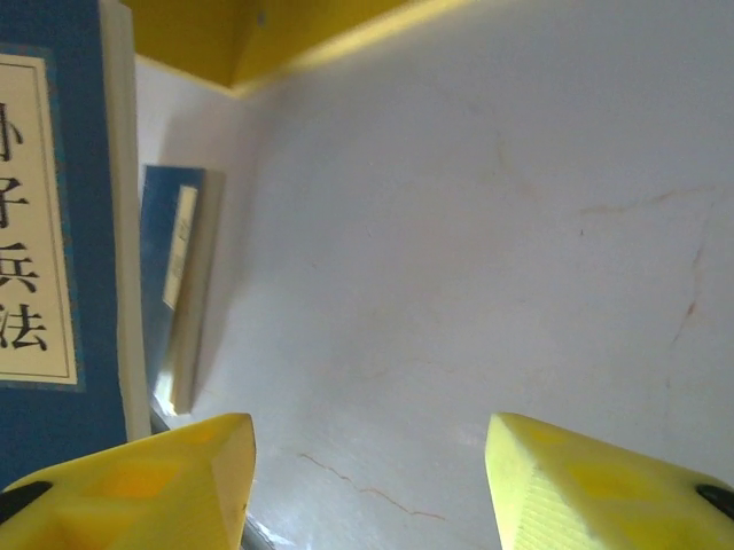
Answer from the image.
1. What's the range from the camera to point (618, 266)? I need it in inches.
5.6
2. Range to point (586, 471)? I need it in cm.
7.0
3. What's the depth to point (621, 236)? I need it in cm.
14.3
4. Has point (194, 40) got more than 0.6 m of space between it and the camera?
No.
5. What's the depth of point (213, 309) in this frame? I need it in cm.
32.5
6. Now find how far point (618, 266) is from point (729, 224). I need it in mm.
30
